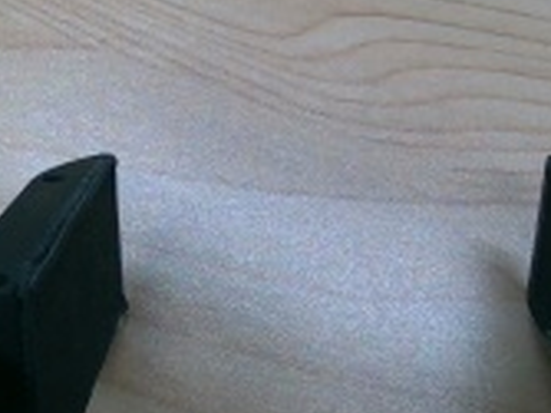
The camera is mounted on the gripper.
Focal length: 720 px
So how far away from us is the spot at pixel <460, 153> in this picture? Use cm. 12 centimetres.
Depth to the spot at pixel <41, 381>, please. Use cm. 7 centimetres.
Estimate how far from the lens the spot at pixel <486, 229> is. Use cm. 11 centimetres.
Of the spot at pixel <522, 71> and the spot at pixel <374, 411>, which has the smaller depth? The spot at pixel <374, 411>.
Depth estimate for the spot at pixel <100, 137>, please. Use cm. 12 centimetres.
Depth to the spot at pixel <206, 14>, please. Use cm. 13 centimetres.
